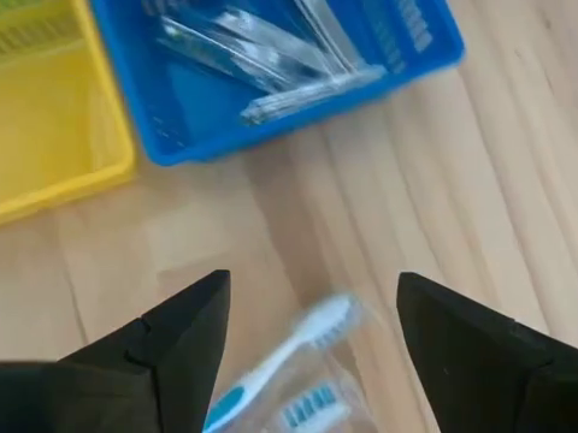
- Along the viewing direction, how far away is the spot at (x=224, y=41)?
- 0.218 meters
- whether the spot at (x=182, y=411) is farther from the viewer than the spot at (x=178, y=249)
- No
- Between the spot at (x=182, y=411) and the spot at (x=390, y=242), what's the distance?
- 0.184 meters
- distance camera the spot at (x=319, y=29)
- 0.224 meters
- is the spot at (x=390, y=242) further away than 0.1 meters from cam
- Yes
